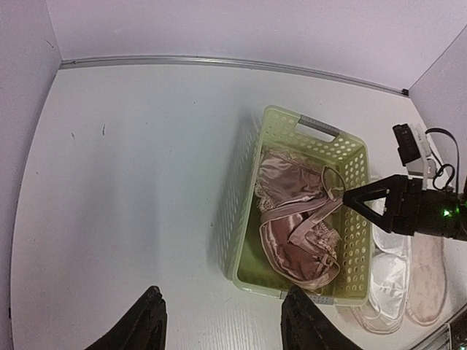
Relative to where the hand is now, is the basket at pixel (252,273) left or right?
Answer: right
Along the approach direction, how far must the gripper still advance to reach the basket at pixel (252,273) in millimeters? Leave out the unit.
Answer: 191
